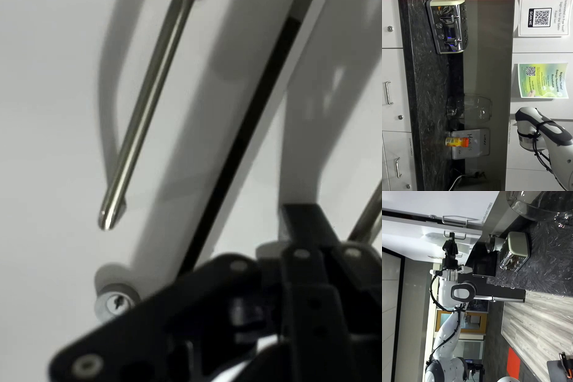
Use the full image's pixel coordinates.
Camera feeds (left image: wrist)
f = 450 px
What is the direct line distance between pixel <345, 120> and pixel <39, 80>?
A: 13.0 cm B: 6.2 cm
A
What is the direct line distance between pixel <311, 353> and pixel <105, 41>?
A: 30.7 cm B: 15.5 cm
B
What is the direct line distance between pixel <170, 37> and pixel <351, 251>?
A: 18.3 cm B: 10.5 cm
B
Could you estimate how far pixel <151, 143> is from the camera?
A: 12.6 cm B: 20.1 cm
B
How far away does pixel <170, 37> sit from the point where this was shot?
A: 32.3 cm B: 5.0 cm C: 17.4 cm D: 9.3 cm
C
